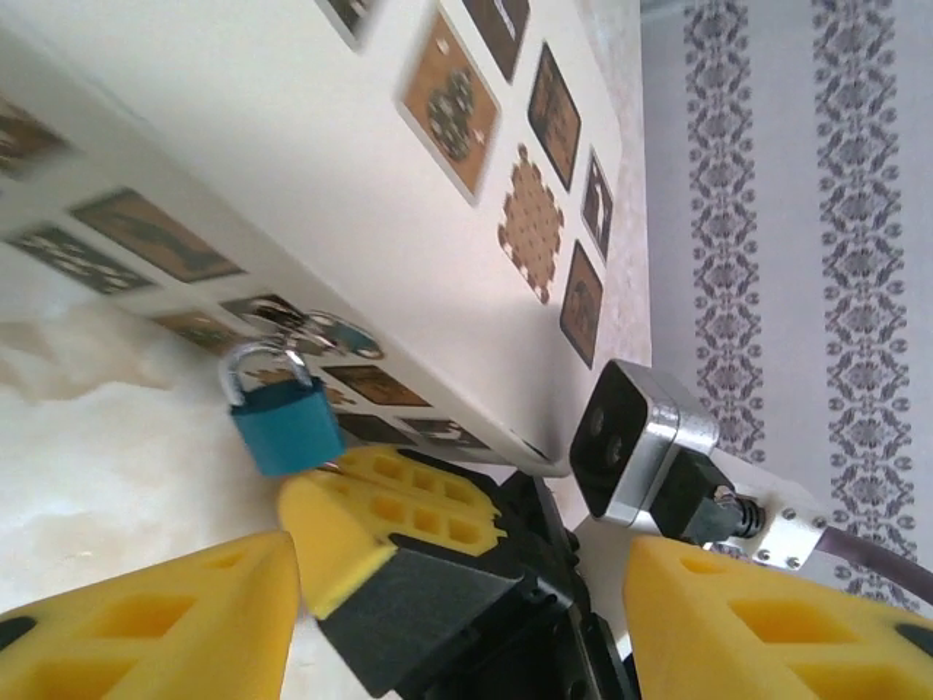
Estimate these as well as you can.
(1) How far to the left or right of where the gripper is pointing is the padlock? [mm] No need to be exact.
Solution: left 45
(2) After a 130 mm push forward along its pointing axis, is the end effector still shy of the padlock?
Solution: no
